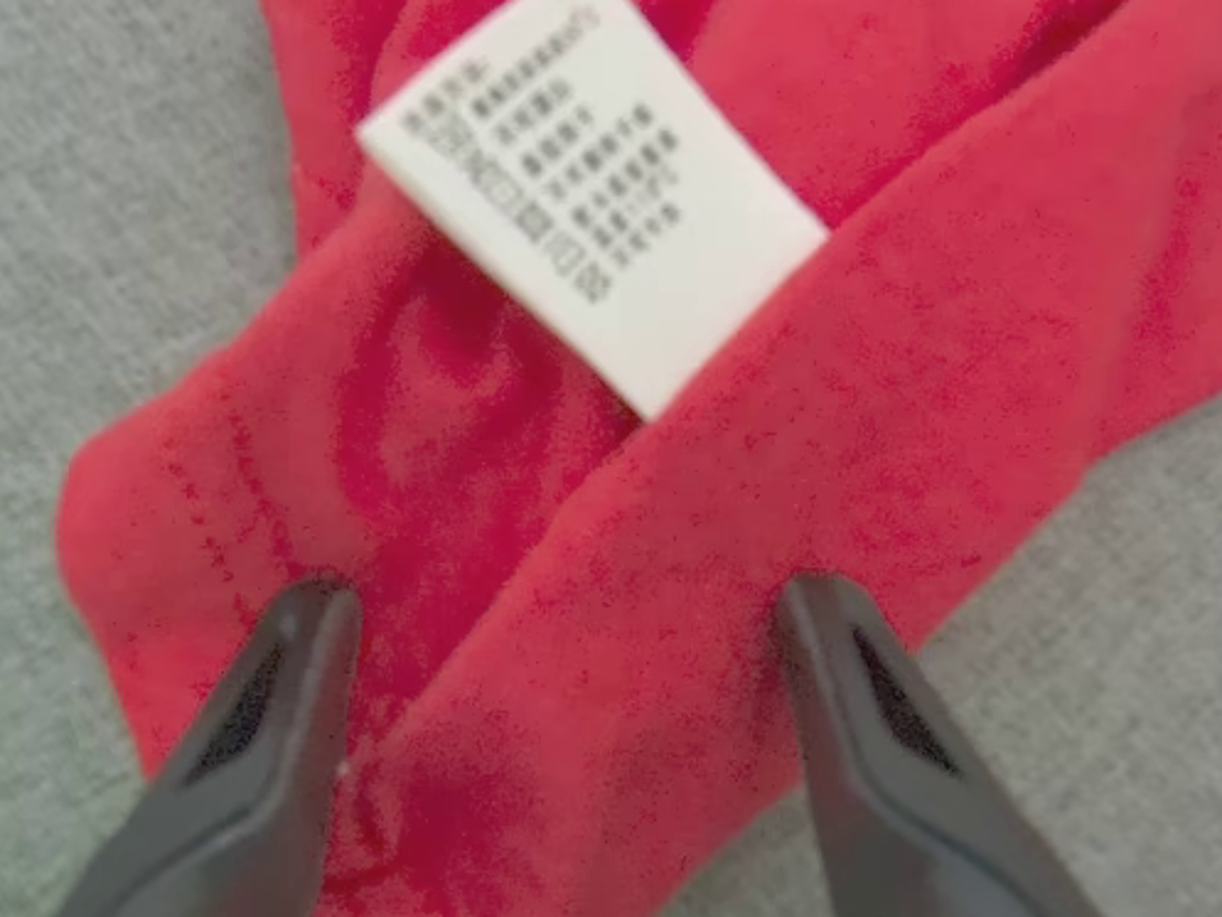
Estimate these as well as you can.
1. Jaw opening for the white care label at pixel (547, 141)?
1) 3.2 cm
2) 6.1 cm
1
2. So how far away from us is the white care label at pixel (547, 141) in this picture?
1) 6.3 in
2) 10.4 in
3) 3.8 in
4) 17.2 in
3
